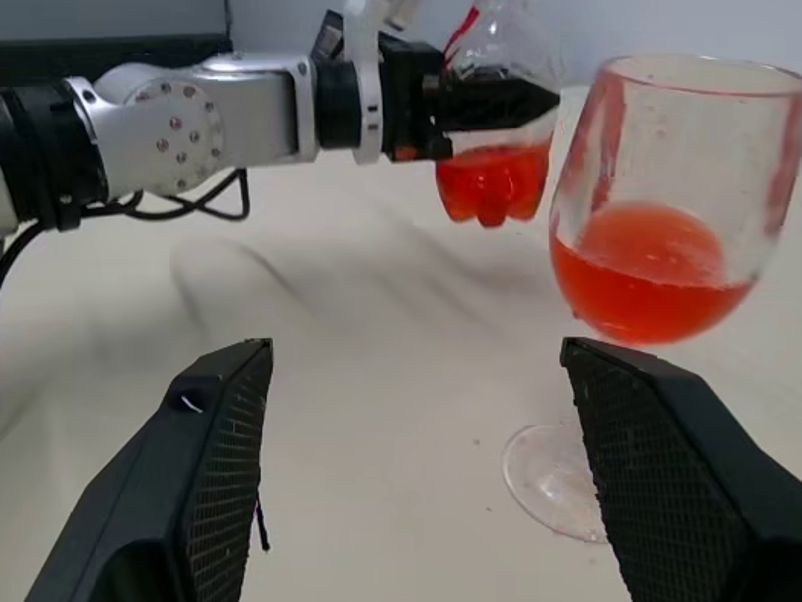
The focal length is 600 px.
Q: If the drink were slid straight up to the top edge of the photo, would it still be in the left half?
A: no
Q: In a depth map from this camera where larger values mean farther, would the drink have a smaller value than the bottle at (494, 176)?
A: yes
Q: If the camera may only move in a straight line, which of the drink or the bottle at (494, 176) is the shorter trip to bump?
A: the drink
Q: Suppose the drink gets flicked horizontally so it crosses the whole picture before leaving. Does it go left or right?
A: left
